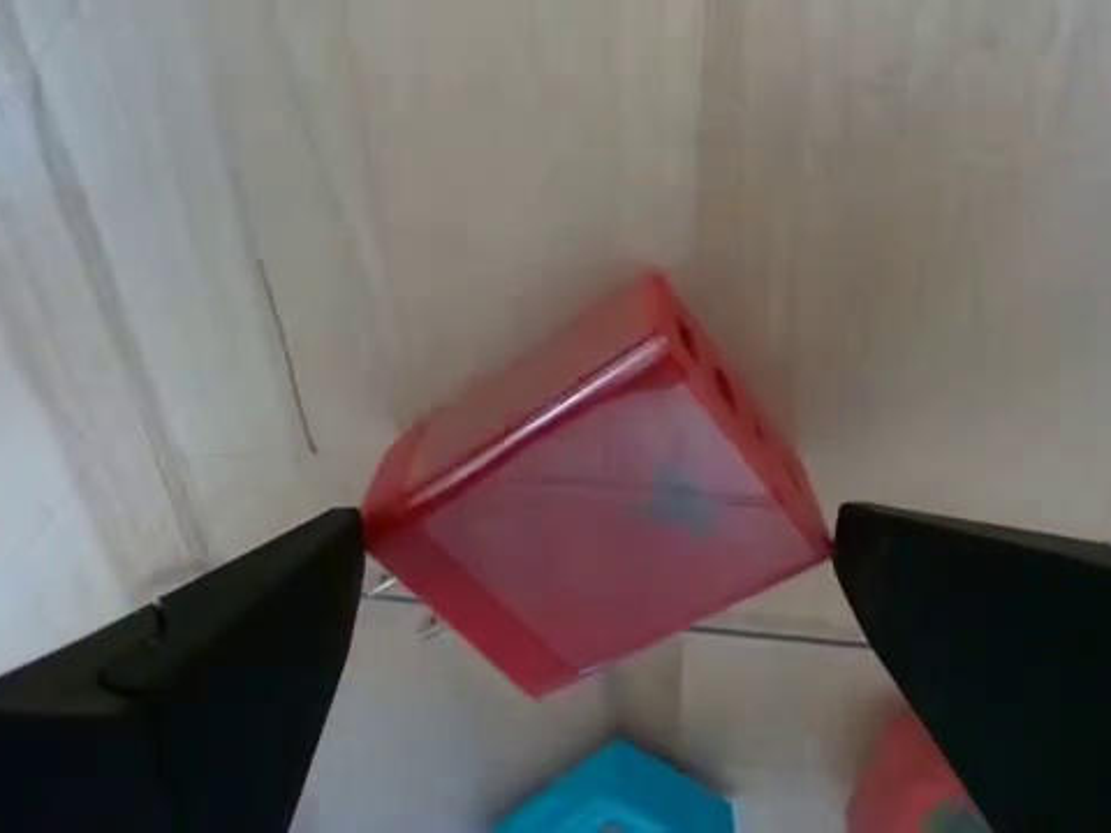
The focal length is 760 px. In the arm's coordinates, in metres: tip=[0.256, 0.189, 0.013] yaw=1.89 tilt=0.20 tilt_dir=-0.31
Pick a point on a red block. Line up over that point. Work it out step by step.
Red block: at (591, 507)
Where the gripper would land: (611, 543)
Gap right in the picture ~ -0.004 m
Gap up in the picture ~ 0.009 m
Picture right, in the arm's axes = (cos(yaw), sin(yaw)) = (cos(1.89), sin(1.89)) = (-0.314, 0.949)
Picture up, in the arm's axes = (-sin(yaw), cos(yaw)) = (-0.949, -0.314)
Move = gap right * picture right + gap up * picture up = -0.004 * (-0.314, 0.949) + 0.009 * (-0.949, -0.314) = (-0.007, -0.007) m
Goal = tip + move = (0.256, 0.189) + (-0.007, -0.007) = (0.249, 0.182) m
Length of the move = sqrt((-0.007)**2 + (-0.007)**2) = 0.010 m
Lined up before the move (within 0.02 m)? 0.010 < 0.02, so yes
